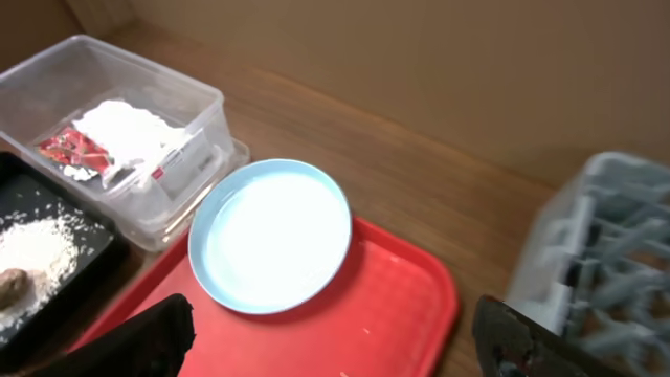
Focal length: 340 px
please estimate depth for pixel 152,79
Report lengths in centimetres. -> 47.3cm
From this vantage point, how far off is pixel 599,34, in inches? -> 11.0in
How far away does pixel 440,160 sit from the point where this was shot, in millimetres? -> 460mm
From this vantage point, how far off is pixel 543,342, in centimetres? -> 6.6cm
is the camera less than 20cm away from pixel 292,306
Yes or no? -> no
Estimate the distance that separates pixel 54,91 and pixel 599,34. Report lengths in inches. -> 26.8in
